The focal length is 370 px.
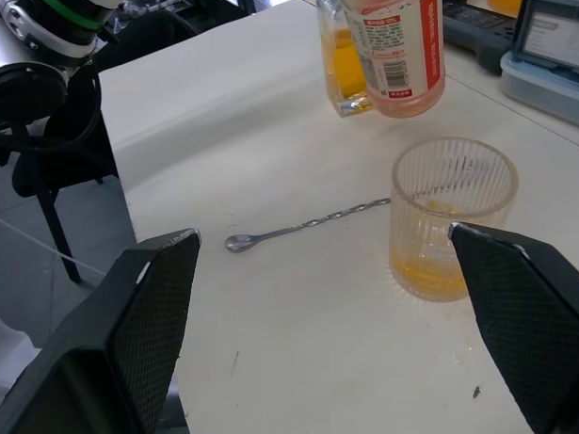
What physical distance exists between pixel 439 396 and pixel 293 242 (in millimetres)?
152

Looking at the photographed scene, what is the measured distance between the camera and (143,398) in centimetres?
6.6

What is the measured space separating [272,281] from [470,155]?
0.166 meters

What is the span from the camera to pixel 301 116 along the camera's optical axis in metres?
0.429

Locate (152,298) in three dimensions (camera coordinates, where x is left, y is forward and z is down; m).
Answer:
(0.026, 0.070, 0.015)

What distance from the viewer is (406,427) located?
21.2cm

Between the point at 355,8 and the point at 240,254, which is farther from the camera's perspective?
the point at 240,254

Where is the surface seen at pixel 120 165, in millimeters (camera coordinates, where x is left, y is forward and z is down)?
(193, 418, -59)

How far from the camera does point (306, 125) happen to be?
0.416 m

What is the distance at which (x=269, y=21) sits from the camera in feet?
2.003

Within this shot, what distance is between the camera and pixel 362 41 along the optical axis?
0.920 ft

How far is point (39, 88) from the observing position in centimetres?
28.7

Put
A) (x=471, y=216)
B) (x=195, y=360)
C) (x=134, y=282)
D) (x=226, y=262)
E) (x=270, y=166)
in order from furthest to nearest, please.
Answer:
(x=270, y=166) → (x=226, y=262) → (x=195, y=360) → (x=471, y=216) → (x=134, y=282)

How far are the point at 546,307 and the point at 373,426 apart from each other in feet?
0.600

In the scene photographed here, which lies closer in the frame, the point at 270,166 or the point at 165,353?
the point at 165,353

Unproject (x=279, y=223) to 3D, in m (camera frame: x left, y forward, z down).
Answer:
(0.009, 0.327, 0.005)

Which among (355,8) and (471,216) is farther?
(355,8)

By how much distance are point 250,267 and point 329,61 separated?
0.234m

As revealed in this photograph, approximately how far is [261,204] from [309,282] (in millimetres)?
97

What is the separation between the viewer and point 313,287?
0.281 m

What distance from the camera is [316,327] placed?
261mm

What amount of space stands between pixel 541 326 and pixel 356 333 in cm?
19.5

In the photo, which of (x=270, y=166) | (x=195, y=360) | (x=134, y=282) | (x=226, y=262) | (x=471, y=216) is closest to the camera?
(x=134, y=282)
